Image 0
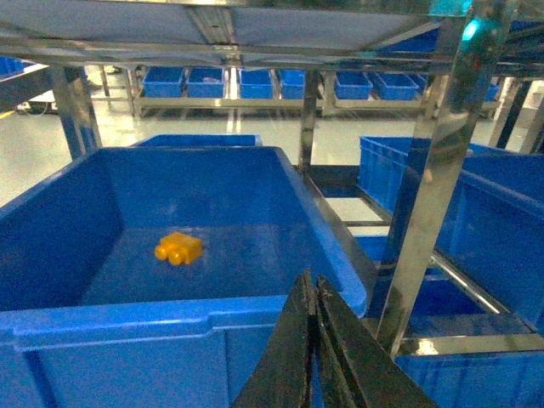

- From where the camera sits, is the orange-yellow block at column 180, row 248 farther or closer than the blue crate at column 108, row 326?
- Farther.
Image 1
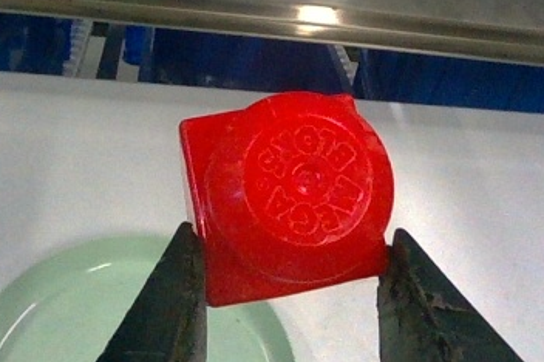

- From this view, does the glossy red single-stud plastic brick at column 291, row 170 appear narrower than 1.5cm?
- No.
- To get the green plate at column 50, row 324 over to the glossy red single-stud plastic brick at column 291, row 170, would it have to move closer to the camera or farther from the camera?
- Closer.
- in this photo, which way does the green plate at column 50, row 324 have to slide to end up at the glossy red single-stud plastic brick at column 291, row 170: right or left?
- Right.
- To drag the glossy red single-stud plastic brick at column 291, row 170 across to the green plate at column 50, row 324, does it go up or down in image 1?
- Down.
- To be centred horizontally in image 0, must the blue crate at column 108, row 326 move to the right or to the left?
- Right.
